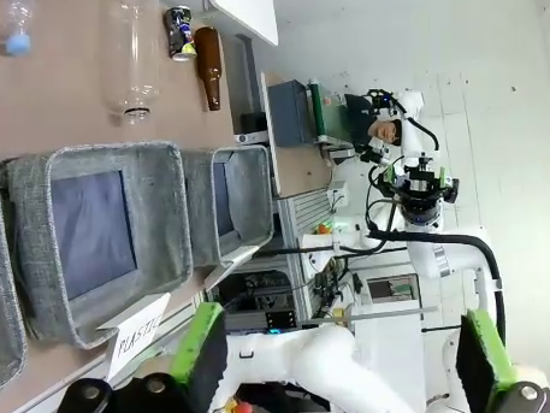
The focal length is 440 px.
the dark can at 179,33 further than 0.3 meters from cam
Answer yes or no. yes
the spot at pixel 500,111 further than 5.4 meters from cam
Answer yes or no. no
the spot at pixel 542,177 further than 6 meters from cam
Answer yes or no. no
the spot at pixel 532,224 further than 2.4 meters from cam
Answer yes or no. yes
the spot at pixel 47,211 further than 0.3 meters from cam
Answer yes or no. yes
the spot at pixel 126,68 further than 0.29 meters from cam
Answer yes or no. yes
